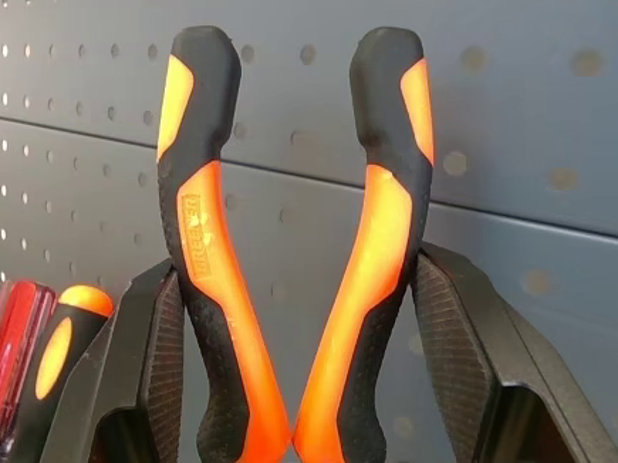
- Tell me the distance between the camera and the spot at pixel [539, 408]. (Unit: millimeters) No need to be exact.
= 89
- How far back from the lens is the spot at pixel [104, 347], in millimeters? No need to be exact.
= 101
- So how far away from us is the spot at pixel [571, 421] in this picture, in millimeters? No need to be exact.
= 85
